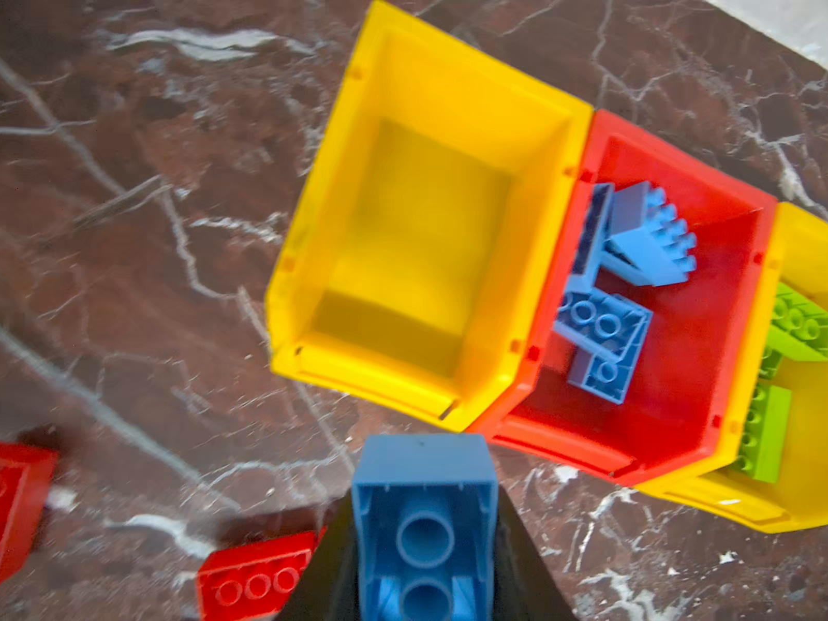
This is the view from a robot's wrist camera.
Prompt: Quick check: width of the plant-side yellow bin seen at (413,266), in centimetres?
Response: About 12.1 cm

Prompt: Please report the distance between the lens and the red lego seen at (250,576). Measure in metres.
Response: About 0.207 m

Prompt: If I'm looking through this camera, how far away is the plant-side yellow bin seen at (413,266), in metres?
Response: About 0.241 m

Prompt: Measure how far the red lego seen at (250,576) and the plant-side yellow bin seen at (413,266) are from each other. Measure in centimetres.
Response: About 20.3 cm

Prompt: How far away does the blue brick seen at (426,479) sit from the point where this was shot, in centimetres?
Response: About 7.7 cm

